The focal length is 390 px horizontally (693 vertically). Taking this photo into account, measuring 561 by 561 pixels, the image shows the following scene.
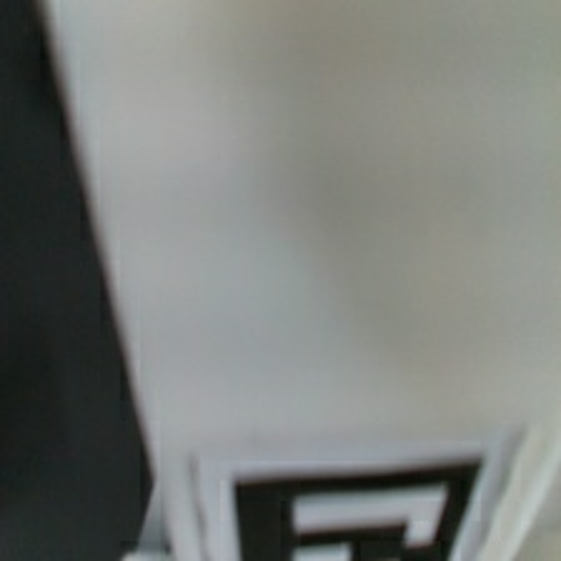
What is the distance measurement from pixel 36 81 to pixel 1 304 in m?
0.059

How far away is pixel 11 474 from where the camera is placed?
0.160 m

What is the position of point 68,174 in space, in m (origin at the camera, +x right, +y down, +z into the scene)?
(-0.098, -0.026, 0.180)

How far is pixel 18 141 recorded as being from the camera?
0.575ft

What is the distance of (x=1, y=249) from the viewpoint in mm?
168

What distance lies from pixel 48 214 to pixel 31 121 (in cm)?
2.6

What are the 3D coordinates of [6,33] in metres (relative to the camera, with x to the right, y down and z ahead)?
(-0.126, -0.062, 0.179)

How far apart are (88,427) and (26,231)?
5.5 cm

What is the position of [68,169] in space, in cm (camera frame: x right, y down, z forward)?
(-9.8, -2.7, 18.0)

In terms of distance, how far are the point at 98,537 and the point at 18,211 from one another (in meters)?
0.086

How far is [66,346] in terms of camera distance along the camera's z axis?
17.1 cm

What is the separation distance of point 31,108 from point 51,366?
0.218ft

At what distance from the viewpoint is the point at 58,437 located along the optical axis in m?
0.167

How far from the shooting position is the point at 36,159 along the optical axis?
17.7cm

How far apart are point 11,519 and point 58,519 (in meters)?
0.017

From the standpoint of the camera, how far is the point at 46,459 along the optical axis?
0.165 m

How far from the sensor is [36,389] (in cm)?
16.6

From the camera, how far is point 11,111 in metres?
0.176
